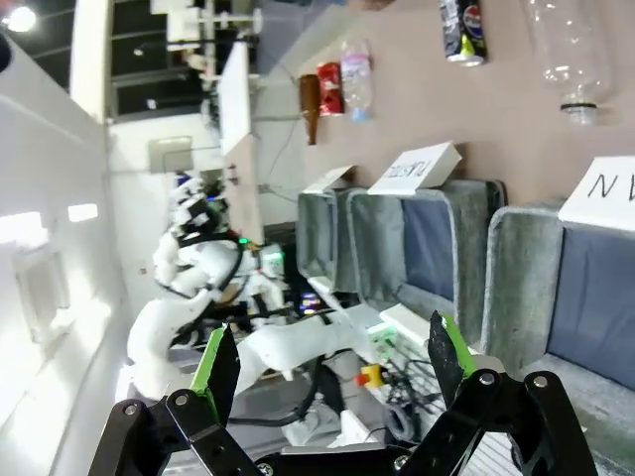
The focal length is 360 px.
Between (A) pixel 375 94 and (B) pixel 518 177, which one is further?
(A) pixel 375 94

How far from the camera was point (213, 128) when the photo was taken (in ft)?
18.389

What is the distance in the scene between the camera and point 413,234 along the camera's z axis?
639 mm

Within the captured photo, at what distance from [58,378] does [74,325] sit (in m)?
0.790

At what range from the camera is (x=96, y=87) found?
4.489m

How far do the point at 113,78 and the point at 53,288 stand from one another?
12.870 ft

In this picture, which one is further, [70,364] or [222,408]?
[70,364]

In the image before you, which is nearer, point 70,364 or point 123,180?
point 70,364

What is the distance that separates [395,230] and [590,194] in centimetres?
43.6

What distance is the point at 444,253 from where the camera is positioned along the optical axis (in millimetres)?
564

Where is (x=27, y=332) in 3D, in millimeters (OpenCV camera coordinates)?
(-2060, 629, 1937)

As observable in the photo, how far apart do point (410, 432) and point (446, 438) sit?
1013 millimetres

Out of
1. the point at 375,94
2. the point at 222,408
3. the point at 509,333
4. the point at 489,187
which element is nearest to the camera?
the point at 222,408

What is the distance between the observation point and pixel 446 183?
0.481 meters

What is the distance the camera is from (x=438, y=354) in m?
0.130

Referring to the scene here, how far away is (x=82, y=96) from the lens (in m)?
4.423

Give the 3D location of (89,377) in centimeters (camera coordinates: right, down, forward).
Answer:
(-237.3, 139.3, 309.9)

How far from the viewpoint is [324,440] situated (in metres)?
2.346

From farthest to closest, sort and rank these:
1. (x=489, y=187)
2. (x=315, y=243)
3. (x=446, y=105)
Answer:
(x=315, y=243) > (x=446, y=105) > (x=489, y=187)

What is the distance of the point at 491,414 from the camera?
0.289ft

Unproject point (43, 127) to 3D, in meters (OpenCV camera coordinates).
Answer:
(-2.632, -1.127, 2.650)

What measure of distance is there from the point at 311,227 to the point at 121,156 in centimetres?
537.9

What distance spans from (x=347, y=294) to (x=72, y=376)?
3.012m
